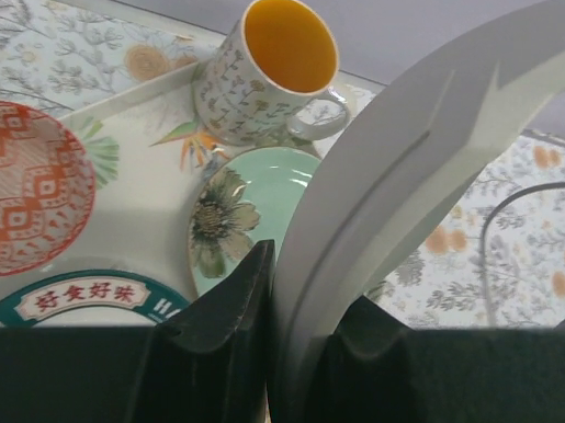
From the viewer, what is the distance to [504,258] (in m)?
0.592

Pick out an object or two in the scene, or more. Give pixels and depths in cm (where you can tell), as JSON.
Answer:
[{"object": "floral cup", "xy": [270, 67]}, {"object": "headband", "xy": [424, 155], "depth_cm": 7.0}]

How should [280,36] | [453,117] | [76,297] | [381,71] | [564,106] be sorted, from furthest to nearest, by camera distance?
[564,106] > [381,71] > [280,36] > [76,297] > [453,117]

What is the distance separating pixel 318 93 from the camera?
0.334 m

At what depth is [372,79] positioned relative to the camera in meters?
0.549

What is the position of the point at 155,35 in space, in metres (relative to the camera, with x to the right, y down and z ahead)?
(-0.123, -0.171, 0.415)

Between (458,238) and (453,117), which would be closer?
(453,117)

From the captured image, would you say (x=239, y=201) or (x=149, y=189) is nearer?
(x=149, y=189)

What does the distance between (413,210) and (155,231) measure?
0.330m

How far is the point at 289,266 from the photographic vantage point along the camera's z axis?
94 millimetres

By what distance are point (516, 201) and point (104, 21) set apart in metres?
0.585

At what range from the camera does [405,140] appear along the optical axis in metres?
0.075

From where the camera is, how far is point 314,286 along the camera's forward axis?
3.20 inches

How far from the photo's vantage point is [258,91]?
0.328m

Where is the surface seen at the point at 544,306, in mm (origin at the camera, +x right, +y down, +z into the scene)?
(383, 139, 615)

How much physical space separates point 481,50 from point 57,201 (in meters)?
0.328

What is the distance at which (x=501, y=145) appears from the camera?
2.60 inches
